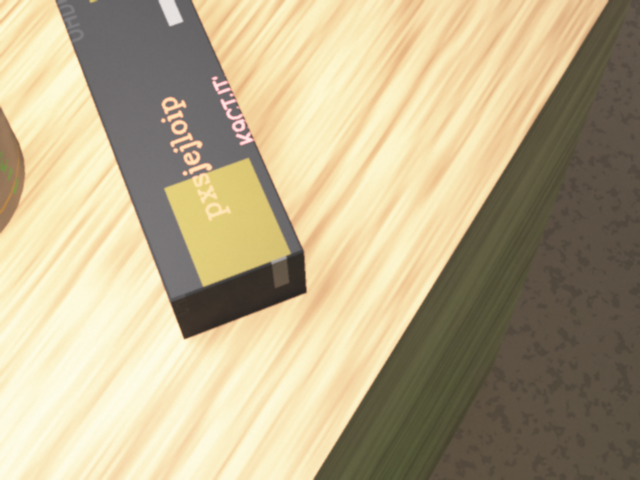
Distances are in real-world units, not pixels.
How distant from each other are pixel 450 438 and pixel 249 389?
0.669 metres

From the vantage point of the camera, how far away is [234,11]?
19.50 inches

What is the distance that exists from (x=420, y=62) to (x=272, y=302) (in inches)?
5.10

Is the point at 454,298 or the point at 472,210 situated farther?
the point at 454,298

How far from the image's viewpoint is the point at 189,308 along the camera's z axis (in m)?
0.404

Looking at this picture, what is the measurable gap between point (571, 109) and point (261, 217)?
0.787ft

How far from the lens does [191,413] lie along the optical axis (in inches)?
16.35

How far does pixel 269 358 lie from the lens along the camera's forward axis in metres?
0.424

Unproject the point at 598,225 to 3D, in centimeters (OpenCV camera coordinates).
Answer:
(29.7, -1.5, 118.6)

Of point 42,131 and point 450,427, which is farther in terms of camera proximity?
point 450,427

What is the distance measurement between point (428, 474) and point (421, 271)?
62.2 centimetres

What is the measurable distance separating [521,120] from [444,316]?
0.106m

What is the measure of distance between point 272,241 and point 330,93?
100 mm

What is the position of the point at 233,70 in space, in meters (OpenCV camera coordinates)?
(-0.037, -0.073, 0.482)

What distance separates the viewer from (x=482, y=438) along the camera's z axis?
108.7cm

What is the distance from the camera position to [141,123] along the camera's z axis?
424mm

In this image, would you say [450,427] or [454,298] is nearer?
[454,298]

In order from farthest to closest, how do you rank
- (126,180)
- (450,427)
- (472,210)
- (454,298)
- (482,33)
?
1. (450,427)
2. (454,298)
3. (482,33)
4. (472,210)
5. (126,180)

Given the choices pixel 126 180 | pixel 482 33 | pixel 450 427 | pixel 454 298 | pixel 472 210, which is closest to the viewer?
pixel 126 180

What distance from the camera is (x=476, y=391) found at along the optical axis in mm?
1062

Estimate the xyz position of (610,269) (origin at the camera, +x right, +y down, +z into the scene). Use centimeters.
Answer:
(30.4, 3.1, 116.3)

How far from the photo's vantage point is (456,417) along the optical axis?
3.222 feet

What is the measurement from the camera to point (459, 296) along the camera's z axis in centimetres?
54.0
